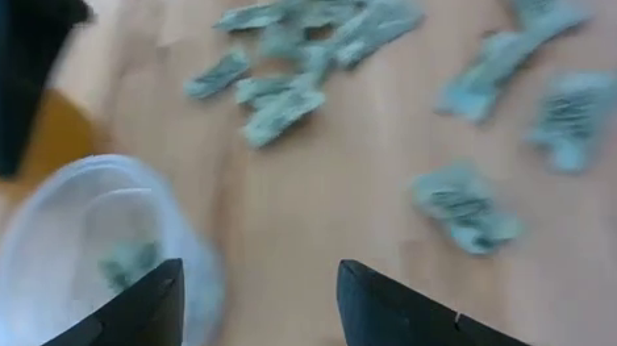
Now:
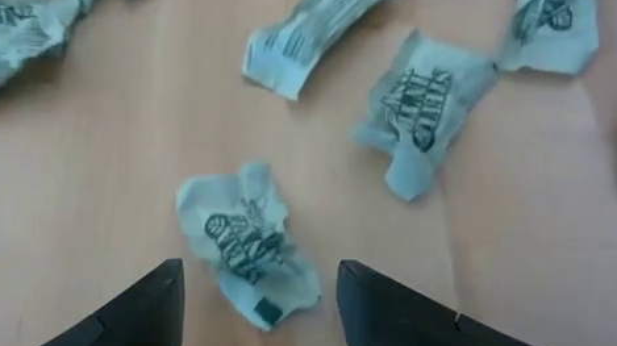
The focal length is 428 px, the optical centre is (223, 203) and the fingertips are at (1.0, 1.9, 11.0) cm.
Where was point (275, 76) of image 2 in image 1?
[467, 107]
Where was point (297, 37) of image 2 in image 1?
[480, 80]
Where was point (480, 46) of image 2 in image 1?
[610, 71]
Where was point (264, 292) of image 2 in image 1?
[477, 232]
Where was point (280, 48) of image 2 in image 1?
[468, 89]
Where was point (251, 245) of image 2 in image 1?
[465, 206]
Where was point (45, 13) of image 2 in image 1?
[299, 85]
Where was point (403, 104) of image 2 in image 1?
[557, 115]
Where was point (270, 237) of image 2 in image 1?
[476, 202]
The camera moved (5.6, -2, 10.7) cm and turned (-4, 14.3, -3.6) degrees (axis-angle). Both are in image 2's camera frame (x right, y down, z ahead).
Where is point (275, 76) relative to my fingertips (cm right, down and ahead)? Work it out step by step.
Match in image 1: (467, 107)
Lens distortion: small
With the camera's turn undone = (467, 107) rotated by (4, -14.3, 3.6) degrees = (349, 98)
Disparity in x = 349 - 275 = 74 px
Pixels from centre = 349 - 223 = 126 px
Depth = (focal length × move right - pixels from centre × move ahead) / disparity = (428 × 5.6 - 126 × 10.7) / 74 = (2396.8 - 1348.2) / 74 = 1048.6 / 74 = 14.2 cm
Right of the camera = (x - centre x) × depth / focal length = (275 - 223) × 14.2 / 428 = 1.7 cm
Down from the camera = (y - centre y) × depth / focal length = (76 - 203) × 14.2 / 428 = -4.2 cm
Offset = (right, down, depth) - fingertips = (1.7, -4.2, 14.2) - (1.0, 1.9, 11.0) = (0.7, -6.1, 3.2) cm
Between the fingers? no
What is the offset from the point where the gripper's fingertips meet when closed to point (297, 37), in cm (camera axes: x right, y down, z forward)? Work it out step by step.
Match in image 1: (480, 80)
Lens distortion: small
With the camera's turn undone = (480, 80) rotated by (4, -14.3, 3.6) degrees = (362, 74)
Disparity in x = 362 - 297 = 65 px
Pixels from centre = 362 - 223 = 139 px
Depth = (focal length × move right - pixels from centre × move ahead) / disparity = (428 × 5.6 - 139 × 10.7) / 65 = (2396.8 - 1487.3) / 65 = 909.5 / 65 = 14.0 cm
Right of the camera = (x - centre x) × depth / focal length = (297 - 223) × 14.0 / 428 = 2.4 cm
Down from the camera = (y - centre y) × depth / focal length = (37 - 203) × 14.0 / 428 = -5.4 cm
Offset = (right, down, depth) - fingertips = (2.4, -5.4, 14.0) - (1.0, 1.9, 11.0) = (1.4, -7.3, 3.0) cm
Between the fingers? no
